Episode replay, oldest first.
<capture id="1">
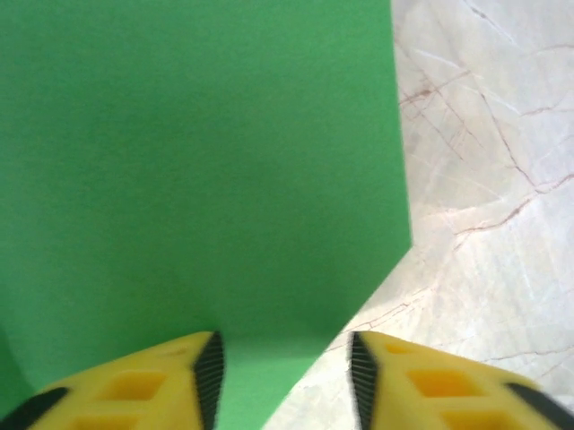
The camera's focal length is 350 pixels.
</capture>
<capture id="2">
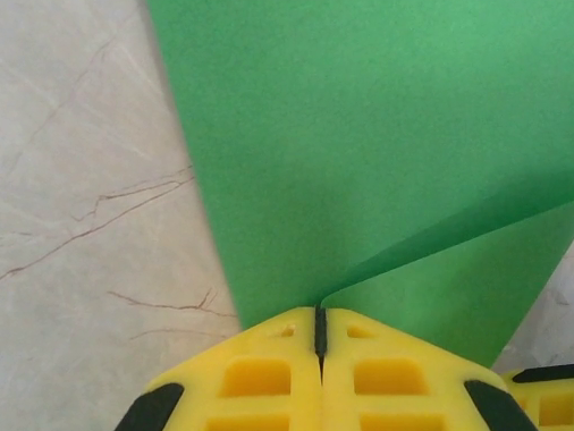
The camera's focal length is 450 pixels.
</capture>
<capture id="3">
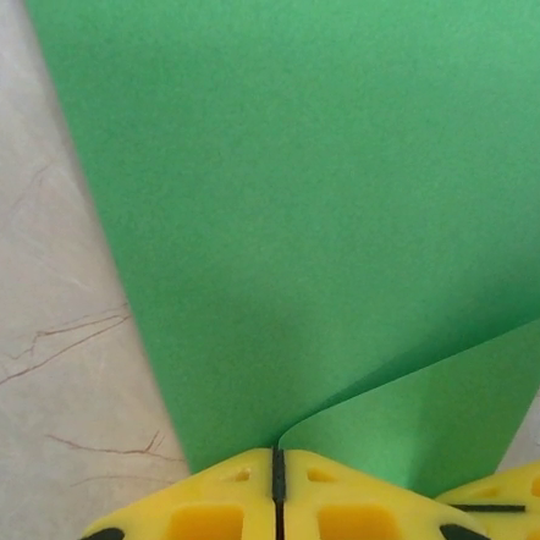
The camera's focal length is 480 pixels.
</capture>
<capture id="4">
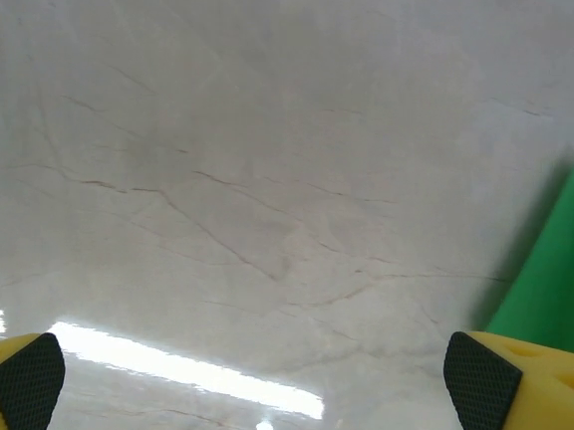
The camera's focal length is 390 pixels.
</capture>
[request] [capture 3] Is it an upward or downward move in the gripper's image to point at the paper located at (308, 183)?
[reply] Up
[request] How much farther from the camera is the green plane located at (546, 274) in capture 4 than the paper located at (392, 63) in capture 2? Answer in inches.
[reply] 3.9 inches
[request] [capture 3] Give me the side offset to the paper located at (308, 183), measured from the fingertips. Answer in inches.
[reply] 0.2 inches right
